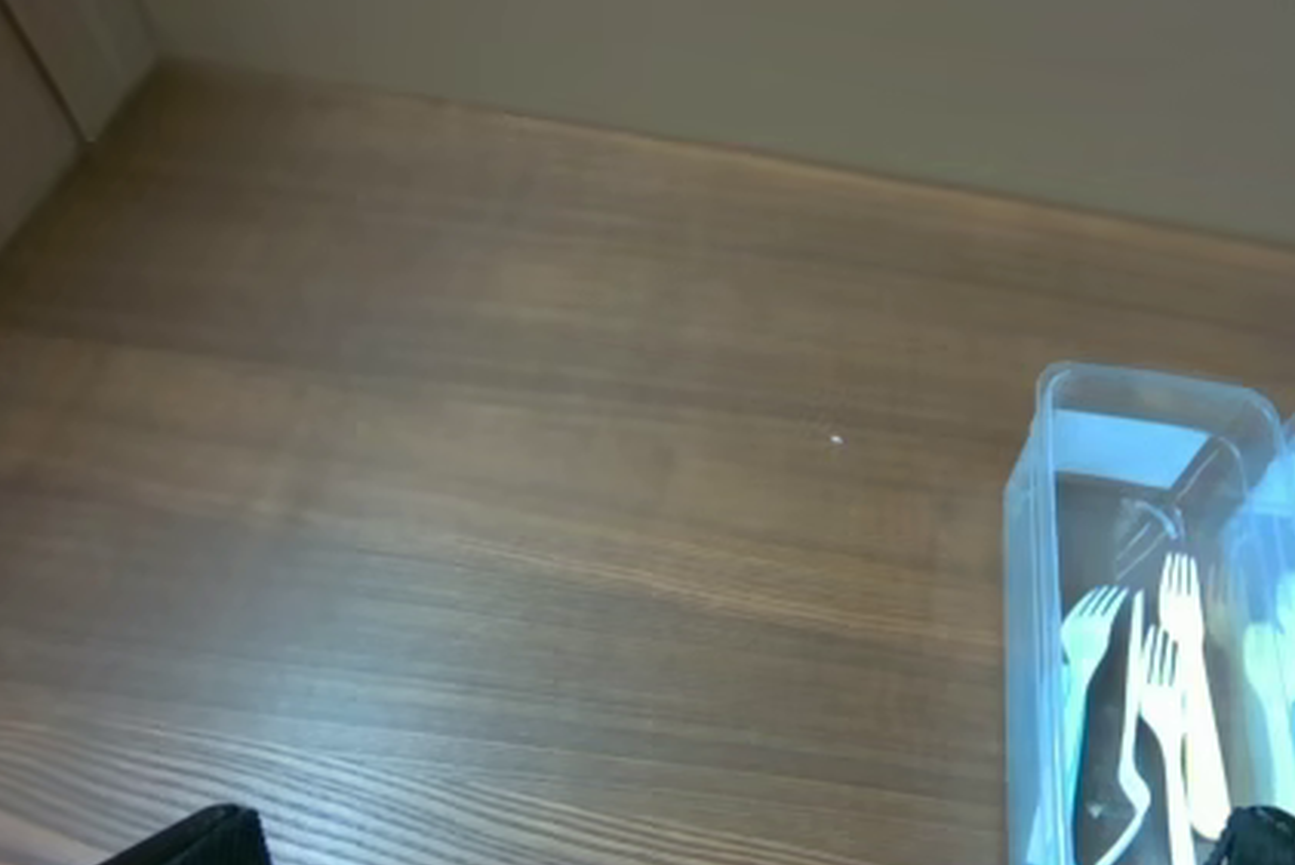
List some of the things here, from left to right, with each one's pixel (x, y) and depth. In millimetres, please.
- white plastic fork: [1087, 629], 561 mm
- white plastic fork: [1179, 607], 570 mm

